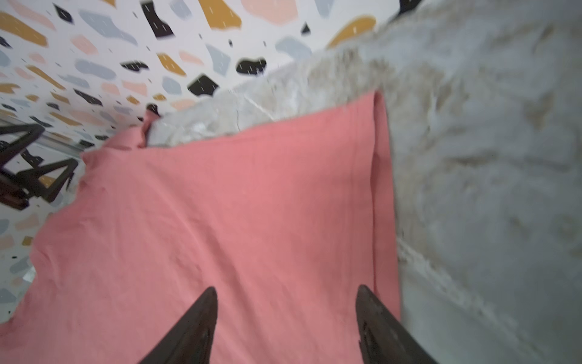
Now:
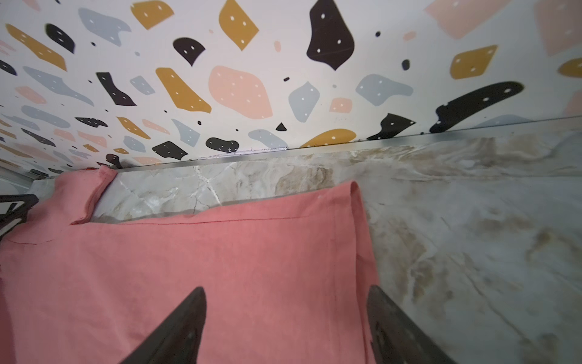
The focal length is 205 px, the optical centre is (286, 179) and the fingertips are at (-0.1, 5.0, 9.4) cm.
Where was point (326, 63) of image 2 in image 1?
out of view
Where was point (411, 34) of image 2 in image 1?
out of view
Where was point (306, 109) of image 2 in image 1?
[328, 0]
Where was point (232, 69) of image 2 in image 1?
out of view
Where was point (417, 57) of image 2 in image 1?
out of view
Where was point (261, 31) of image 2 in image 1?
out of view
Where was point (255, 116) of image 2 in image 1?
[281, 21]
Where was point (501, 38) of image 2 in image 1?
out of view
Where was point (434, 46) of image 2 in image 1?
out of view
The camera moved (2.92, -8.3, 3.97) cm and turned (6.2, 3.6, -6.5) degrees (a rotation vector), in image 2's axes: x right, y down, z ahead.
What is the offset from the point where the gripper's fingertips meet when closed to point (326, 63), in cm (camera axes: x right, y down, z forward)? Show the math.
Same point in image 1: out of view, so can't triangulate
Depth ≈ 15.1 cm
Right of the camera ≈ 2.9 cm
Down from the camera ≈ -8.1 cm
Offset = (right, down, depth) - fingertips = (2.9, -8.1, 15.1) - (-0.1, 5.0, 9.4) = (3.0, -13.1, 5.7) cm
Between the fingers? no
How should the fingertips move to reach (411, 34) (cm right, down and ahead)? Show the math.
Same point in image 1: out of view, so can't triangulate
Depth ≈ 12.5 cm
Right of the camera ≈ 7.6 cm
Down from the camera ≈ -8.3 cm
Offset = (right, down, depth) - fingertips = (7.6, -8.3, 12.5) - (-0.1, 5.0, 9.4) = (7.7, -13.3, 3.1) cm
Between the fingers? no
